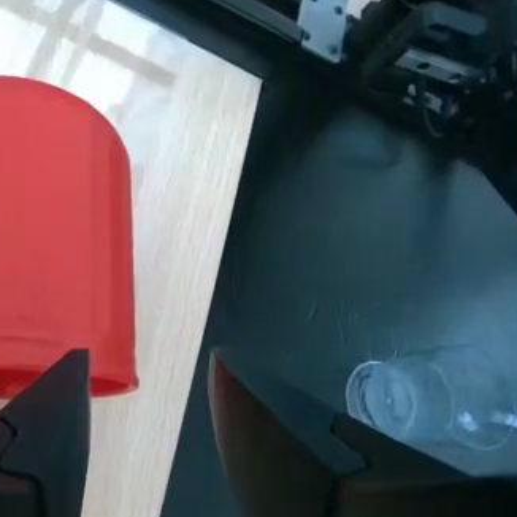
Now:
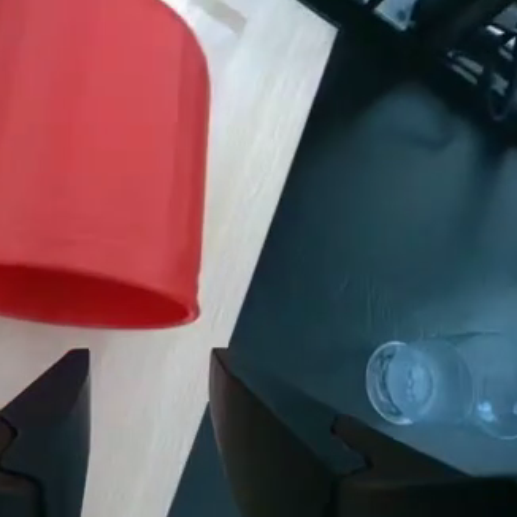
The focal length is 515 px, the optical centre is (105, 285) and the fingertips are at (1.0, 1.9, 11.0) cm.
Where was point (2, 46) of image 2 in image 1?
out of view
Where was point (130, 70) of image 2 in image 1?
[40, 160]
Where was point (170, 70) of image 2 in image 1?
[82, 159]
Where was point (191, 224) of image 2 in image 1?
[116, 307]
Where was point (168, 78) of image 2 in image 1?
[81, 167]
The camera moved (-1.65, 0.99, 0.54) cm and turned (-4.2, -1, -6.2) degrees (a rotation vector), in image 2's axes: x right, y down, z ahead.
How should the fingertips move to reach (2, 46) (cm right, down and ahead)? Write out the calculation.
In image 1: out of view, so can't triangulate
Estimated depth ~ 12.7 cm
Right of the camera = (x - centre x) * depth / focal length = (2 - 105) * 12.7 / 515 = -2.5 cm
Down from the camera = (y - centre y) * depth / focal length = (46 - 285) * 12.7 / 515 = -5.9 cm
From the fingertips = (right, down, depth) - fingertips = (-2.5, -5.9, 12.7) - (1.0, 1.9, 11.0) = (-3.5, -7.8, 1.7) cm
If I closed now, would that point be between the fingertips? no
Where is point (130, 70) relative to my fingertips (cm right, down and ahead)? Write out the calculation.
In image 1: (40, 160)
Lens distortion: small
With the camera's turn undone = (40, 160) rotated by (4.2, 1, 6.2) degrees = (64, 114)
Parallax in x = 64 - 130 = -66 px
Pixels from centre = 64 - 105 = -41 px
Depth = (focal length * move right - pixels from centre * move ahead) / parallax = (515 * (-1.65) - (-41) * 0.54) / (-66) = (-849.75 - (-22.14)) / (-66) = -827.61 / (-66) = 12.5 cm
Right of the camera = (x - centre x) * depth / focal length = (130 - 105) * 12.5 / 515 = 0.6 cm
Down from the camera = (y - centre y) * depth / focal length = (70 - 285) * 12.5 / 515 = -5.2 cm
From the fingertips = (right, down, depth) - fingertips = (0.6, -5.2, 12.5) - (1.0, 1.9, 11.0) = (-0.4, -7.1, 1.5) cm
If I closed now, would that point be between the fingertips? no
